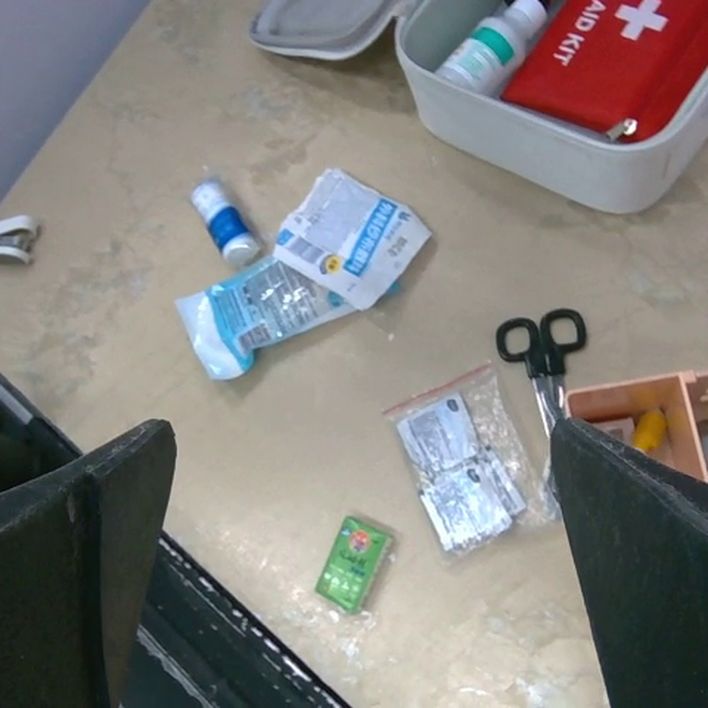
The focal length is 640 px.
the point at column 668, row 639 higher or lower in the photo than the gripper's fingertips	lower
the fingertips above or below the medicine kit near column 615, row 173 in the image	below
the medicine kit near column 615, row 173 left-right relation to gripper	right
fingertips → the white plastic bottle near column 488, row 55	43 cm
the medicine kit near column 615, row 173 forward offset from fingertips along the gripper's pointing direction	28 cm
